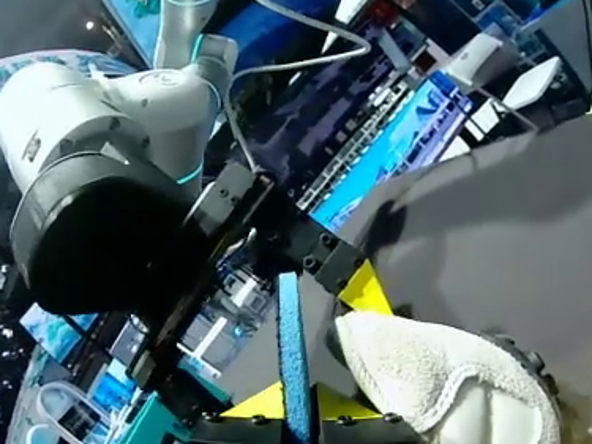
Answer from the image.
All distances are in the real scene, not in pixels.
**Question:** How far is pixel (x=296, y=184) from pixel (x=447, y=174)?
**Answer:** 199.5 cm

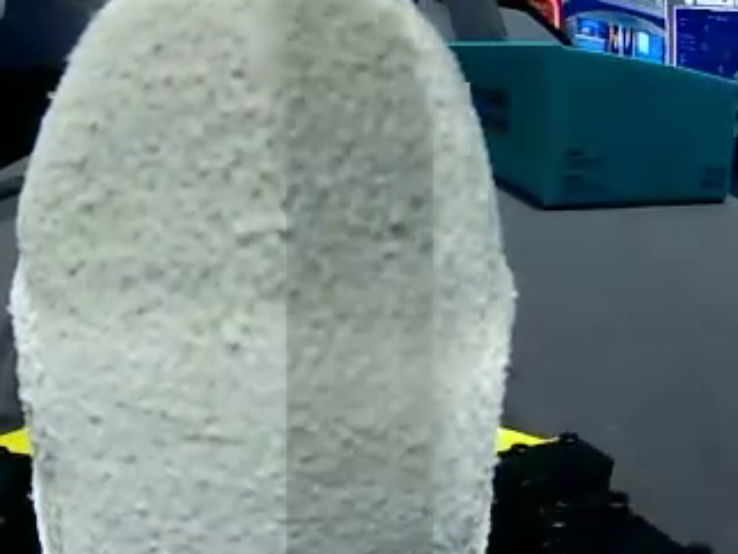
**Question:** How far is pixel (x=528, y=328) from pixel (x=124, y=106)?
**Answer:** 22.1 cm

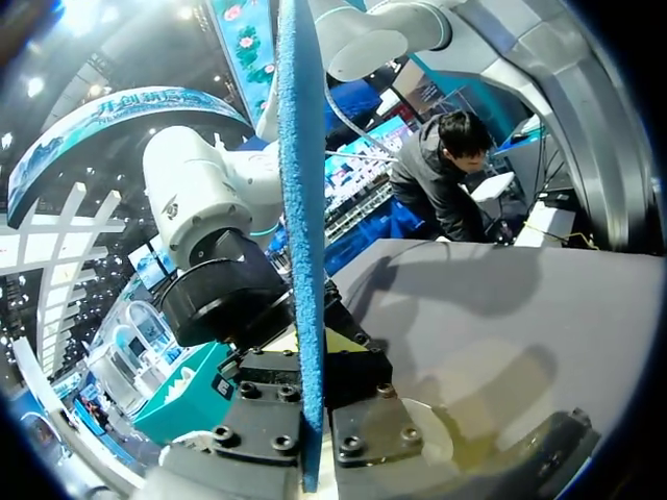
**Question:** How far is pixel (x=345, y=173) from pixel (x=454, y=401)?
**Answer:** 243.8 cm

